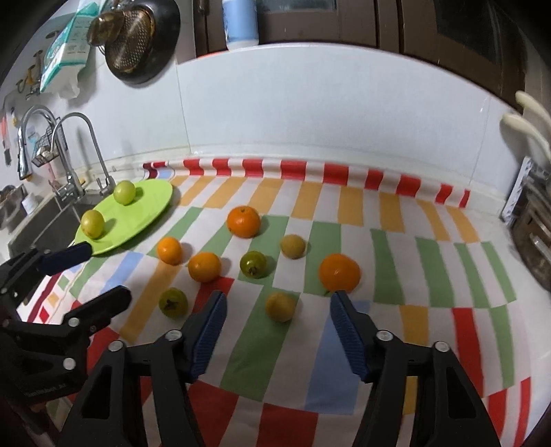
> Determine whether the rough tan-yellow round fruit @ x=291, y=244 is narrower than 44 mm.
Yes
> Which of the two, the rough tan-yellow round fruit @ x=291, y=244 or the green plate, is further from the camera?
The green plate
